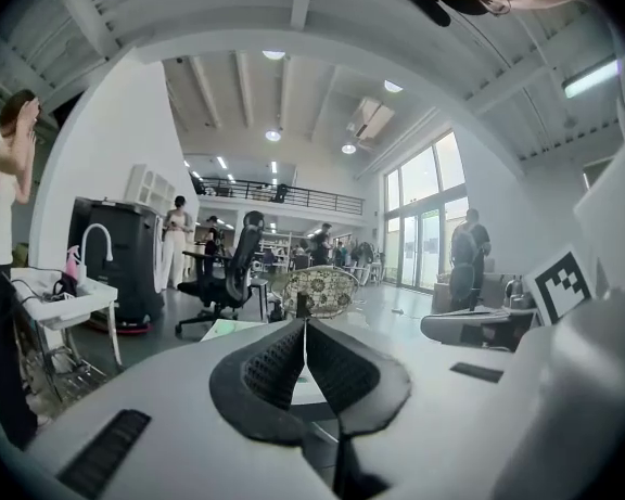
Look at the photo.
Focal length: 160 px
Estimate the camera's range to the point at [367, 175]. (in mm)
6351 mm
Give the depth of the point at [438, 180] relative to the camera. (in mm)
3630 mm
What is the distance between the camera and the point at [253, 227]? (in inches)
49.4 in
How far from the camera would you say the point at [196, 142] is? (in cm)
472.0 cm
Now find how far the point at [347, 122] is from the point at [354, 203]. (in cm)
322.1 cm
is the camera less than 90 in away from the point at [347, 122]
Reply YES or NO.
NO
